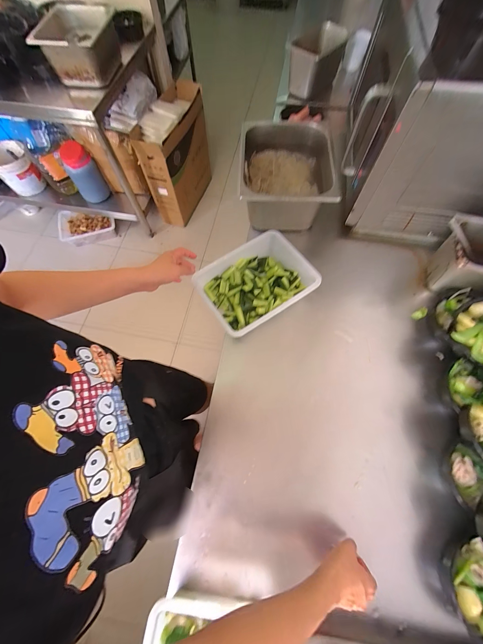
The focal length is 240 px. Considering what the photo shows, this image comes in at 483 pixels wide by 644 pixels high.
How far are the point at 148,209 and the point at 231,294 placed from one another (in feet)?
4.97

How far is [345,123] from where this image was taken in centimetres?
100.9

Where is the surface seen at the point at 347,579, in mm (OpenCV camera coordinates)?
(159, 387, 368)

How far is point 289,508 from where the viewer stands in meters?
0.50

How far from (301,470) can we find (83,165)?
1906mm

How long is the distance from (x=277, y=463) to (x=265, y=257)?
0.52m

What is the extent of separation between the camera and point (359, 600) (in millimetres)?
369

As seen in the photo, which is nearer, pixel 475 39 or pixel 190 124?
pixel 475 39

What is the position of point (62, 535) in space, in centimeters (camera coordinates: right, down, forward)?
(-12.8, 15.2, 17.4)

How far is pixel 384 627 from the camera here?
17.79 inches

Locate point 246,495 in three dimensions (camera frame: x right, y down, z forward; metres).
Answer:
(0.011, 0.362, 0.510)

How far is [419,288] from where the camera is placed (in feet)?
2.30

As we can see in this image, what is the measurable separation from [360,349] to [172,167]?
56.27 inches

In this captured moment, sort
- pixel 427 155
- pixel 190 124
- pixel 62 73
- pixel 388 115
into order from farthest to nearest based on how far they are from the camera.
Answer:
pixel 190 124, pixel 62 73, pixel 388 115, pixel 427 155

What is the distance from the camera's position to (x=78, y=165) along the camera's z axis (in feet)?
4.75

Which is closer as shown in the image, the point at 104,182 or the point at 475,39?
the point at 475,39

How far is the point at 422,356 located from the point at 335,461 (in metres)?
0.38

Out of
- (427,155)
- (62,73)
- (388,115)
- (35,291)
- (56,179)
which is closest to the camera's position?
(35,291)

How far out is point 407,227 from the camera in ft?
2.30

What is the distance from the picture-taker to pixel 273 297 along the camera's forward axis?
0.64 m

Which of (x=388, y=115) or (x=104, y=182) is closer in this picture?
(x=388, y=115)

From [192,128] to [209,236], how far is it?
63.9cm

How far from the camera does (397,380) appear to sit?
2.056 ft
